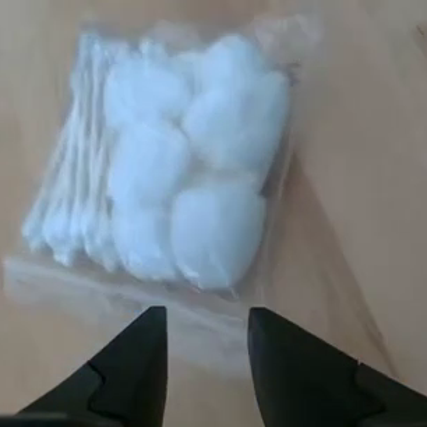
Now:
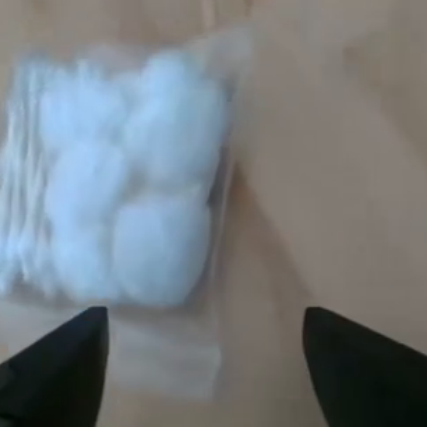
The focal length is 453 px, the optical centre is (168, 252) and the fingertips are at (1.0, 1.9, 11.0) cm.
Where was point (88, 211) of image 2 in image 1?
[148, 194]
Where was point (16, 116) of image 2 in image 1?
[80, 93]
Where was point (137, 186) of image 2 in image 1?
[196, 172]
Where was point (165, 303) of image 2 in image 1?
[217, 285]
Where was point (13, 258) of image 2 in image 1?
[76, 234]
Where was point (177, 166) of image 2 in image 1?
[236, 155]
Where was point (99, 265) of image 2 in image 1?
[157, 247]
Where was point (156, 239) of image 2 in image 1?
[212, 225]
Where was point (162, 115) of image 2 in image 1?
[224, 102]
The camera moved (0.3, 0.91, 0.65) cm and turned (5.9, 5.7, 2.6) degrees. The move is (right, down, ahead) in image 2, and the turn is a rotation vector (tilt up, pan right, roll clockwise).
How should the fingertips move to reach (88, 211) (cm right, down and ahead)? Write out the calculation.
Match in image 1: (148, 194)
Lens distortion: small
Corrected for the turn = (148, 194) rotated by (-5.9, -5.7, -2.6) degrees = (101, 243)
Parallax in y = 243 - 211 = 32 px
Pixels from centre = 243 - 252 = -9 px
Depth = (focal length * move down - pixels from centre * move ahead) / parallax = (453 * 0.91 - (-9) * 0.65) / 32 = (412.23 - (-5.85)) / 32 = 418.08 / 32 = 13.1 cm
Right of the camera = (x - centre x) * depth / focal length = (88 - 168) * 13.1 / 453 = -2.3 cm
Down from the camera = (y - centre y) * depth / focal length = (211 - 252) * 13.1 / 453 = -1.2 cm
Offset = (right, down, depth) - fingertips = (-2.3, -1.2, 13.1) - (1.0, 1.9, 11.0) = (-3.3, -3.1, 2.1) cm
Between the fingers? no
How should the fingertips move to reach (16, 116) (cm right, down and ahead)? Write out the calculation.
Match in image 1: (80, 93)
Lens distortion: small
Corrected for the turn = (80, 93) rotated by (-5.9, -5.7, -2.6) degrees = (29, 146)
Parallax in y = 146 - 116 = 30 px
Pixels from centre = 146 - 252 = -106 px
Depth = (focal length * move down - pixels from centre * move ahead) / parallax = (453 * 0.91 - (-106) * 0.65) / 30 = (412.23 - (-68.9)) / 30 = 481.13 / 30 = 16.0 cm
Right of the camera = (x - centre x) * depth / focal length = (16 - 168) * 16.0 / 453 = -5.4 cm
Down from the camera = (y - centre y) * depth / focal length = (116 - 252) * 16.0 / 453 = -4.8 cm
Offset = (right, down, depth) - fingertips = (-5.4, -4.8, 16.0) - (1.0, 1.9, 11.0) = (-6.4, -6.7, 5.0) cm
Between the fingers? no
